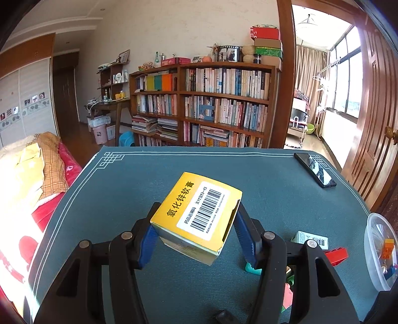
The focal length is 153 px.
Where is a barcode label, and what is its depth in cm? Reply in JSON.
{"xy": [204, 210], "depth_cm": 8.5}
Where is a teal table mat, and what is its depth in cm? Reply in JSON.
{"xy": [124, 189], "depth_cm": 28.1}
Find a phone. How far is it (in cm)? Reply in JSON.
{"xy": [315, 169], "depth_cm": 34.4}
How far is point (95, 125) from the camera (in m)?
2.163
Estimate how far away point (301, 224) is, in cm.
21.0
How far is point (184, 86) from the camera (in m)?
1.262
